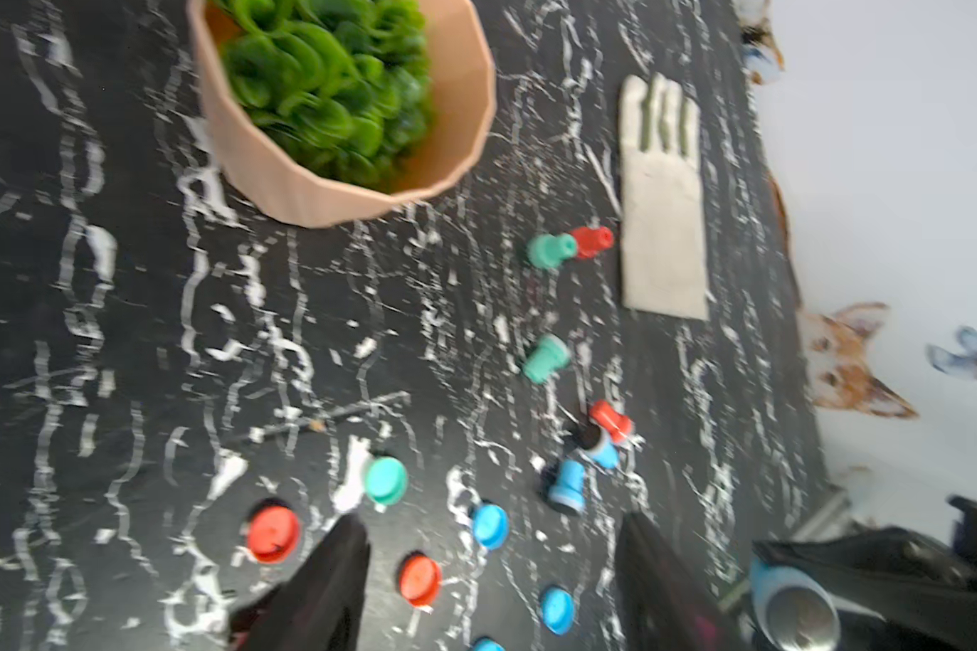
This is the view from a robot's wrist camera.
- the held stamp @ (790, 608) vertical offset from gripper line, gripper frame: 3.7 inches down.
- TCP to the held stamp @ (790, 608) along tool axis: 1.6 inches.
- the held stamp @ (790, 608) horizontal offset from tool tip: 4.2 inches to the right.
